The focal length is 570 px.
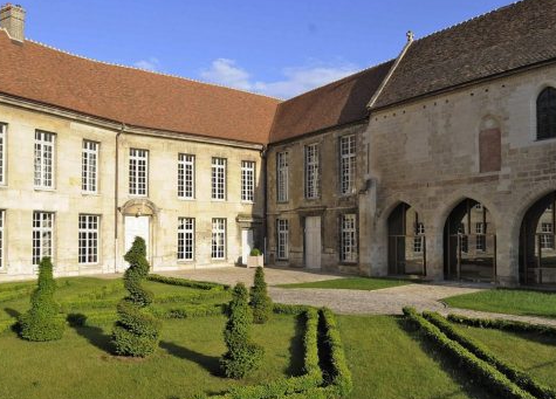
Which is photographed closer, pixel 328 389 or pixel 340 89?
pixel 328 389

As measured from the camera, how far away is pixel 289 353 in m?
13.0

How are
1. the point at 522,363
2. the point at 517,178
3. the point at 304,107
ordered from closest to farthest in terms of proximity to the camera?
1. the point at 522,363
2. the point at 517,178
3. the point at 304,107

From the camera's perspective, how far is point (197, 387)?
10.3 meters

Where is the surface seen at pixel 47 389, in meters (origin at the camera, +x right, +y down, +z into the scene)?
(-4.05, 3.31, 10.07)

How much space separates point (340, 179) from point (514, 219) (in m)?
11.2

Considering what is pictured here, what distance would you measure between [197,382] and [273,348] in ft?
10.3

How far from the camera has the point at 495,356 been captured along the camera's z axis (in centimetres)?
1197

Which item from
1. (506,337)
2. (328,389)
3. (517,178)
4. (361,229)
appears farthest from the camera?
(361,229)

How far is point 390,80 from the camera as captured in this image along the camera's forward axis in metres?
31.2

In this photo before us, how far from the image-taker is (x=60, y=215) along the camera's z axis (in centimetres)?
2762

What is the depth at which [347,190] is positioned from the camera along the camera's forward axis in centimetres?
3273

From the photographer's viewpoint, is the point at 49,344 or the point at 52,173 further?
the point at 52,173

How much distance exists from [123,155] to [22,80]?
22.2 ft

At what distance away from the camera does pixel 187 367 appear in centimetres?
1165

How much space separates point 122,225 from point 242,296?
21.1 meters

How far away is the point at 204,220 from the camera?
115 feet

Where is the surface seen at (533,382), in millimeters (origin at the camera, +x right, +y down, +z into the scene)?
(4349, 3102, 10176)

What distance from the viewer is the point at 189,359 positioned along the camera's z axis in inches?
485

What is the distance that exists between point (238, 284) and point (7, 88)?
18.8 meters

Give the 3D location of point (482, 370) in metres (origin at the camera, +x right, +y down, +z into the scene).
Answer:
(3.76, 3.13, 10.91)

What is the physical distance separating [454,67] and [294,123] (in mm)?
12476

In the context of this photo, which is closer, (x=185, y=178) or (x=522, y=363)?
(x=522, y=363)
